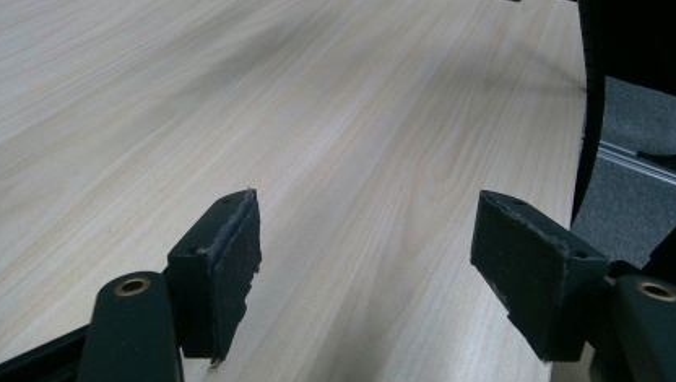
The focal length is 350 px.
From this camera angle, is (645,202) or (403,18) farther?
(645,202)

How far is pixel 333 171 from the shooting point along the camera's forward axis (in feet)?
0.647

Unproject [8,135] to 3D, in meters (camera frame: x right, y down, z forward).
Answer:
(-0.187, -0.031, 0.198)

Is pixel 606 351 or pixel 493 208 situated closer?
pixel 606 351

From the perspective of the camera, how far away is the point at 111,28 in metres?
0.272

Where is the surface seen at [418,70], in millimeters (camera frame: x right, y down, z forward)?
(60, -90, 263)

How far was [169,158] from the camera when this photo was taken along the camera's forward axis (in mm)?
196

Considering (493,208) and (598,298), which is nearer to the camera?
(598,298)

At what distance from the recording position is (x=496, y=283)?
9.2cm

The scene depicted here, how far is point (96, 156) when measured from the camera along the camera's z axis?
0.632 feet

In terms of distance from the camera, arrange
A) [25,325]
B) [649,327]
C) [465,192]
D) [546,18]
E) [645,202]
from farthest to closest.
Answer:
1. [645,202]
2. [546,18]
3. [465,192]
4. [25,325]
5. [649,327]

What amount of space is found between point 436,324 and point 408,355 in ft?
0.060

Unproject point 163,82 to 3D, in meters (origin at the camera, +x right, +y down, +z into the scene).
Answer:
(-0.118, -0.073, 0.236)

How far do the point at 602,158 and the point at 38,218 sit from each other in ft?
4.667

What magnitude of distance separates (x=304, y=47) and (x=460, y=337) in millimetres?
225

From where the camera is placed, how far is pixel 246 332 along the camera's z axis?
0.142 m

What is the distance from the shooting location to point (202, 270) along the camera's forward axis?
6.8 centimetres

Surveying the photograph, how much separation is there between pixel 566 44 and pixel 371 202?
251mm

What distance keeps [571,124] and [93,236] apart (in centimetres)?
28.9

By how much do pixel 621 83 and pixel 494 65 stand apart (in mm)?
1585

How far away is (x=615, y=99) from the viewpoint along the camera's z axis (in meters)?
1.360

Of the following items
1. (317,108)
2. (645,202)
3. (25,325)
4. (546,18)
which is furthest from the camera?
(645,202)

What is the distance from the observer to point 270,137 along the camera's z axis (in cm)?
21.1
